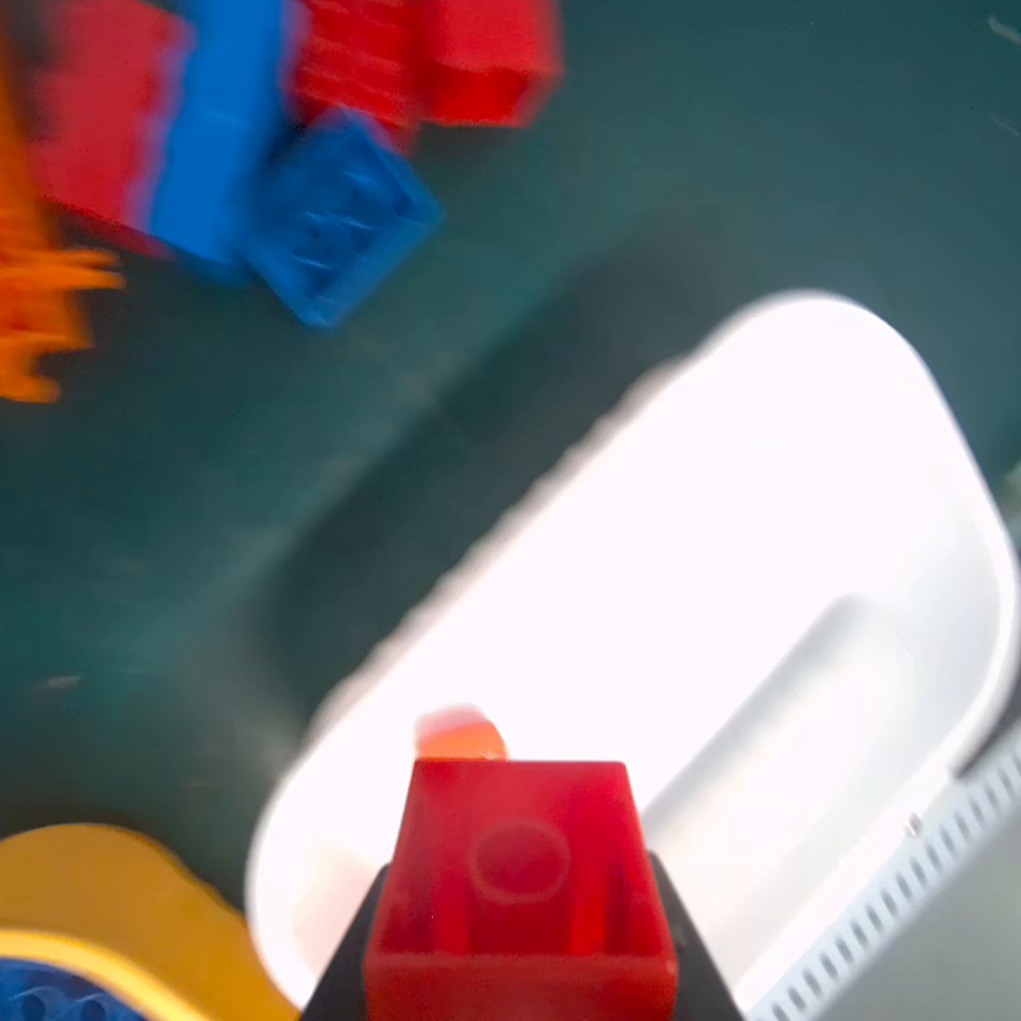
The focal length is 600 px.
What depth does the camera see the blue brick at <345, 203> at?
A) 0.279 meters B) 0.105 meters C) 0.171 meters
C)

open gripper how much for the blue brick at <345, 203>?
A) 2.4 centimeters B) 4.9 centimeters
B)

